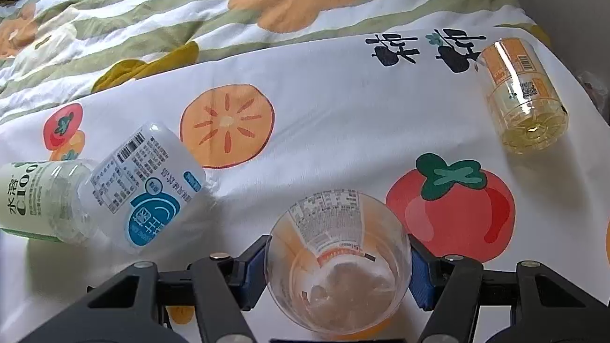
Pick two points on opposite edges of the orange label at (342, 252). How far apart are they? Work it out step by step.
Real size: about 1.6 cm
Opposite edges: (317, 260), (360, 247)
Size in the image = sqrt((360 - 317)^2 + (260 - 247)^2) = 45 px
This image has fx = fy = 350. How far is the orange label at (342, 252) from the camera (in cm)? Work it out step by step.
Depth = focal length * real size / size in the image = 350 * 1.6 / 45 = 12.4 cm
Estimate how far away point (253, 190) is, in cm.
24.1
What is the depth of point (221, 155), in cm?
25.8
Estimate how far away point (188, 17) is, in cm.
65.9
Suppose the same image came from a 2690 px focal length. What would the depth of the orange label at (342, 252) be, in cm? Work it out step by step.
Depth = focal length * real size / size in the image = 2690 * 1.6 / 45 = 95.6 cm
